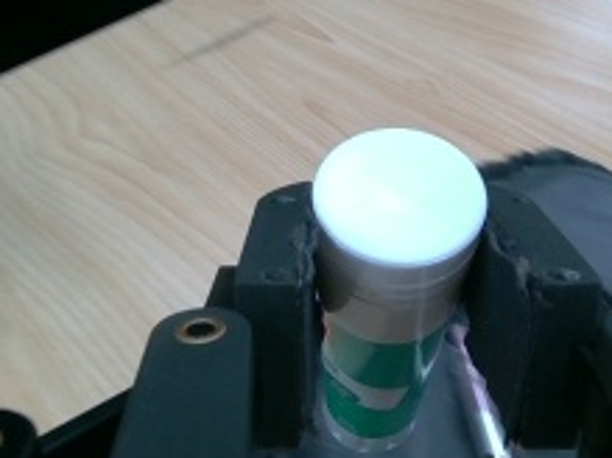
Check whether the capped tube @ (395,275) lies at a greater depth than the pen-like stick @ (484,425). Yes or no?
no

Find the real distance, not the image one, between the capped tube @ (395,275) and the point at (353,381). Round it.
That's roughly 4cm.

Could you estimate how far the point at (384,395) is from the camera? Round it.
The point at (384,395) sits about 12cm away.

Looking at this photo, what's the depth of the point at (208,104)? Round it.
36cm or so.

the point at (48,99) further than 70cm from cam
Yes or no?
no

